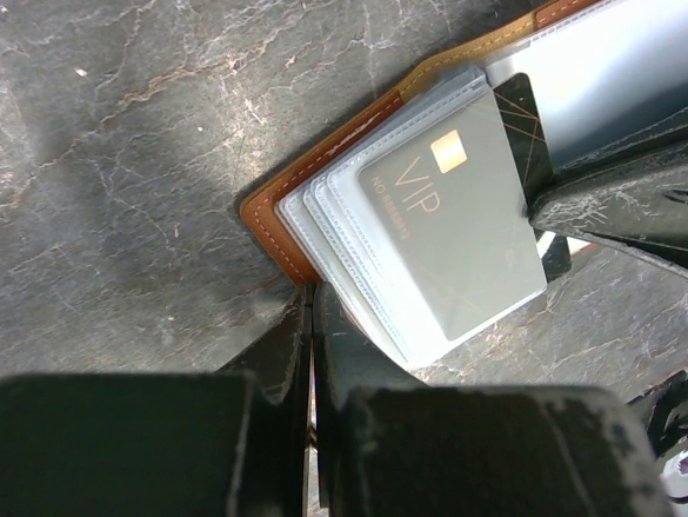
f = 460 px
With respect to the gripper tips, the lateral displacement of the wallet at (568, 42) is 0.073 meters to the right.
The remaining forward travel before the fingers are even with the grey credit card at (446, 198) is 0.016 meters.
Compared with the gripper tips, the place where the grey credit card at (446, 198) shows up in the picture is higher.
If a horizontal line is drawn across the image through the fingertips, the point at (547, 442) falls below it.
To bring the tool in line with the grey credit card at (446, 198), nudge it right.
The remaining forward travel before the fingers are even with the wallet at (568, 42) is 0.044 meters.
